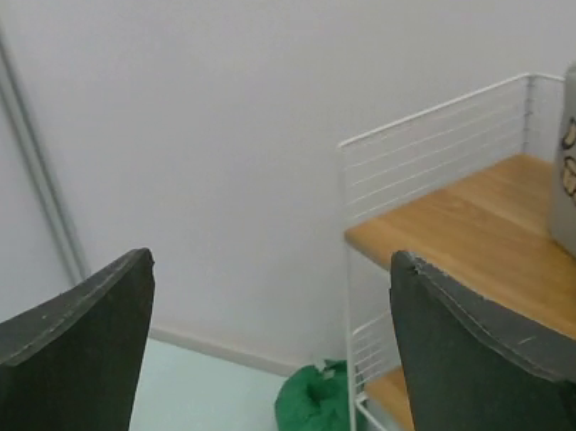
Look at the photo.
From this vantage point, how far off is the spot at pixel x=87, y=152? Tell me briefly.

From the viewpoint of this photo, the spot at pixel x=87, y=152 is 82.3 centimetres away.

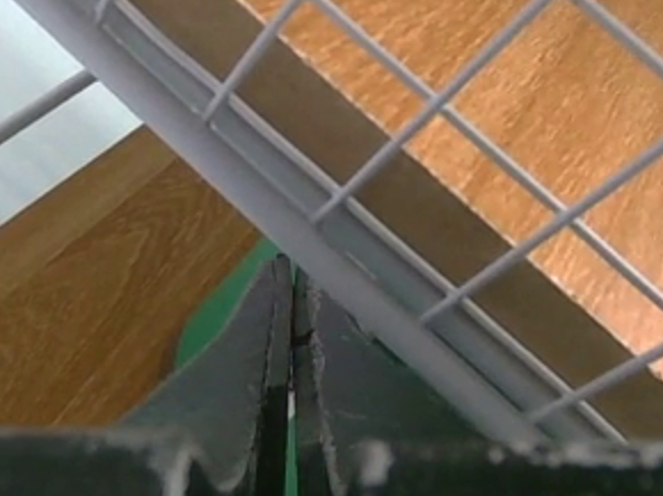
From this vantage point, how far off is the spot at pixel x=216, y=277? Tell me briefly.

From the viewpoint of this photo, the spot at pixel x=216, y=277 is 27.4 centimetres away.

